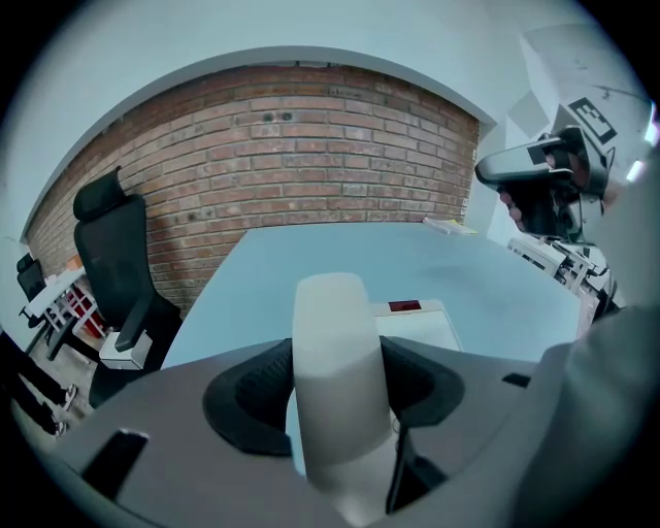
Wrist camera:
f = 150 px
Query: Guess how far the spot at pixel (335, 392) is from the lens. I need it in cm.
Result: about 6.7 centimeters
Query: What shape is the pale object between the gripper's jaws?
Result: It is long with a rounded top end.
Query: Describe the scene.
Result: A fisheye view shows a gripper with black jaws around a pale, rounded object, in front of a light blue-grey tabletop. Behind the table is a brick wall, with a black office chair and part of a person's legs to the left. On the right, a hand holds a grey and black device.
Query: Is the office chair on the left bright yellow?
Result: No, it's black.
